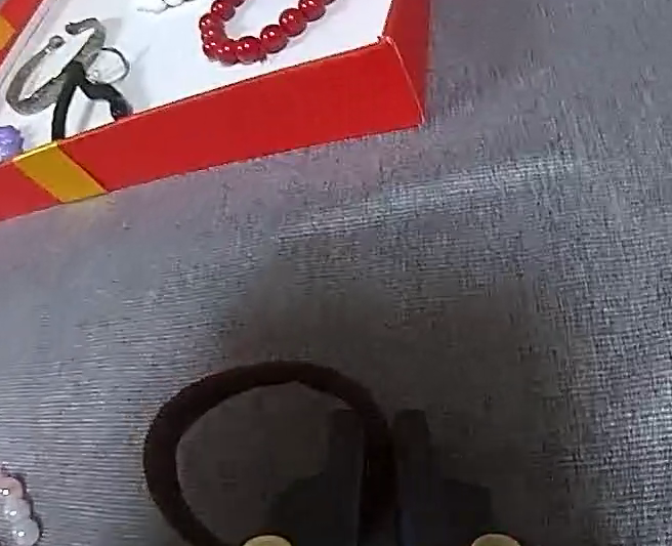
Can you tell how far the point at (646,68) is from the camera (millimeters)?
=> 157 millimeters
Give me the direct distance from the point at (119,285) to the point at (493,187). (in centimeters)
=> 11.3 centimeters
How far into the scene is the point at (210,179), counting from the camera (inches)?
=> 7.7 inches
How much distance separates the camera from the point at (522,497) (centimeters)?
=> 11.1 centimeters
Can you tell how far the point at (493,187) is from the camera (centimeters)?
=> 15.2 centimeters
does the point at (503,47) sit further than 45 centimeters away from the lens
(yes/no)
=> no
